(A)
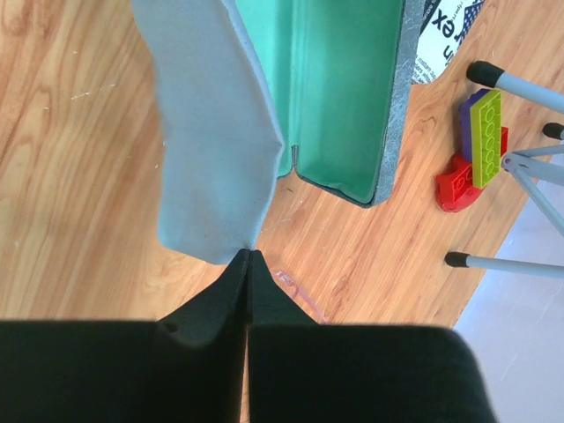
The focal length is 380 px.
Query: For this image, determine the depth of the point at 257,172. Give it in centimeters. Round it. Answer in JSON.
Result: {"result_cm": 14}
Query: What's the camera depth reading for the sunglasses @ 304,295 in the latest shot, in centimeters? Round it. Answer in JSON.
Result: {"result_cm": 34}
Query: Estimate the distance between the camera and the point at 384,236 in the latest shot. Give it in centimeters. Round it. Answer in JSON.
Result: {"result_cm": 39}
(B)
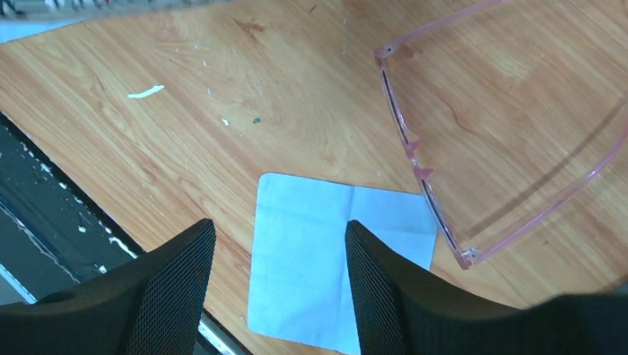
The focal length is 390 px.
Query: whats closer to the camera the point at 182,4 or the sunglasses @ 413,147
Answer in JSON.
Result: {"result": "point at 182,4"}
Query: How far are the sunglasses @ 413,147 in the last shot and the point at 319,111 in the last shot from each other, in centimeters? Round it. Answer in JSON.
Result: {"result_cm": 7}
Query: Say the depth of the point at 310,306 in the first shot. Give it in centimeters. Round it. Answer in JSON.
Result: {"result_cm": 36}
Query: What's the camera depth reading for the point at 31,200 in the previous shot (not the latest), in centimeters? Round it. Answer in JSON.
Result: {"result_cm": 18}
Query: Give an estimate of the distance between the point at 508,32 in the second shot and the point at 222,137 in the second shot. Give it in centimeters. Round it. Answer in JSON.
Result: {"result_cm": 21}
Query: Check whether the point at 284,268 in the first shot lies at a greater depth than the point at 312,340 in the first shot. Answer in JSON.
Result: {"result": true}
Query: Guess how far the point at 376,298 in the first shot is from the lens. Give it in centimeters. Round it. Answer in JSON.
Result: {"result_cm": 43}
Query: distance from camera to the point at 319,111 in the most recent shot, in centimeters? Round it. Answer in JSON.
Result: {"result_cm": 28}
